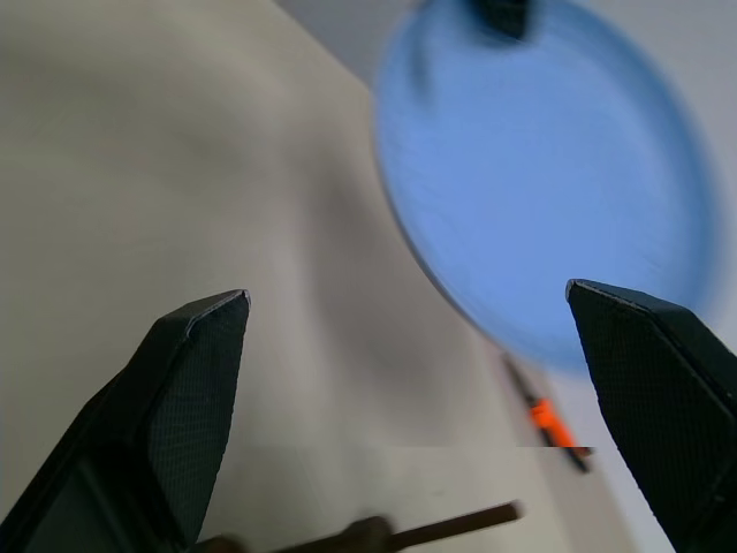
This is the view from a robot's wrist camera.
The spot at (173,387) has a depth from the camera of 2.5 in.
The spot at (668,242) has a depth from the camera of 9.7 in.
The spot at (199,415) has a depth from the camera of 2.9 in.
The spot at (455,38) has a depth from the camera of 8.7 in.
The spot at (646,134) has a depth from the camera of 10.2 in.
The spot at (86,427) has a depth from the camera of 2.3 in.
